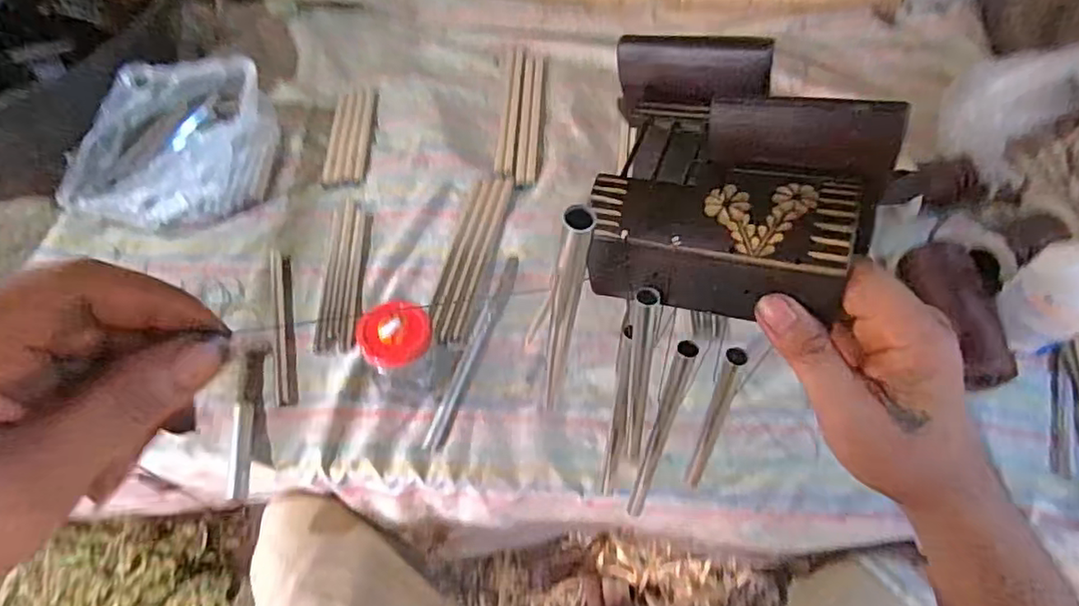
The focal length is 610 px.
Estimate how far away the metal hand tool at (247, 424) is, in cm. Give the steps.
Opposite edges: (254, 346), (247, 499)
Physical size across the view ≈ 14.6 cm
Size in the image = √((254 − 247)² + (499 − 346)²) = 153 px
Depth = focal length × physical size / size in the image = 610 × 14.6 / 153 = 58.2 cm
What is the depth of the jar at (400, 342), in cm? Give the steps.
Opposite edges: (401, 299), (402, 396)
Physical size across the view ≈ 9.1 cm
Size in the image = √((402 − 401)² + (396 − 299)²) = 97 px
Depth = focal length × physical size / size in the image = 610 × 9.1 / 97 = 57.2 cm
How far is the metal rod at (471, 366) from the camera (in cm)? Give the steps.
Opposite edges: (516, 256), (429, 451)
Physical size across the view ≈ 22.3 cm
Size in the image = √((516 − 429)² + (451 − 256)²) = 214 px
Depth = focal length × physical size / size in the image = 610 × 22.3 / 214 = 63.6 cm
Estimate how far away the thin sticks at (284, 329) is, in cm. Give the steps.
Opposite edges: (281, 254), (287, 406)
Physical size across the view ≈ 16.1 cm
Size in the image = √((287 − 281)² + (406 − 254)²) = 152 px
Depth = focal length × physical size / size in the image = 610 × 16.1 / 152 = 64.6 cm
